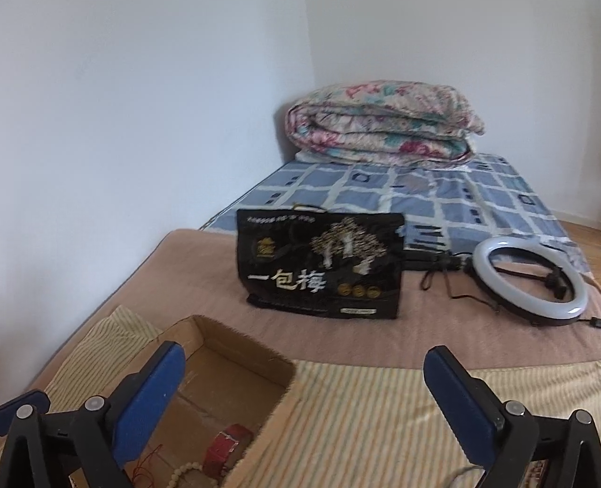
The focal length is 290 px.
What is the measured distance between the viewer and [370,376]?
310 mm

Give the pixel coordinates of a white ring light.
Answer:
(529, 283)

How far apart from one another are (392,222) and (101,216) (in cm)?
51.8

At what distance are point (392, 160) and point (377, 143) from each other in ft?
0.28

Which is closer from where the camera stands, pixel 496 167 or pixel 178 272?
pixel 178 272

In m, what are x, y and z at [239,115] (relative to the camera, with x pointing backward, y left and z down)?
(-0.850, 0.193, -0.413)

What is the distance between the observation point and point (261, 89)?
93.3 cm

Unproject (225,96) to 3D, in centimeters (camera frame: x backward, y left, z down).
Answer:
(-76.9, 22.5, -44.4)

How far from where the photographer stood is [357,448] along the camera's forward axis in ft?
0.77

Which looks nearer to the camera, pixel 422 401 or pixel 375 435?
pixel 375 435

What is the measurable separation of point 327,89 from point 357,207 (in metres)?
0.55

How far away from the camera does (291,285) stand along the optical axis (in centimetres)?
41.0

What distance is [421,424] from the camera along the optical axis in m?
0.24

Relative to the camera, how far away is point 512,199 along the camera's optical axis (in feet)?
2.46

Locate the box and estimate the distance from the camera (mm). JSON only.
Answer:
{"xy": [253, 359], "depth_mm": 318}

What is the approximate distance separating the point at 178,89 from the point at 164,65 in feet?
0.26

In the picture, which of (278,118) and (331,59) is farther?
(331,59)

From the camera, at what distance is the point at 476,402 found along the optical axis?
0.210 ft

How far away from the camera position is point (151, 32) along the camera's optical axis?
18.09 inches
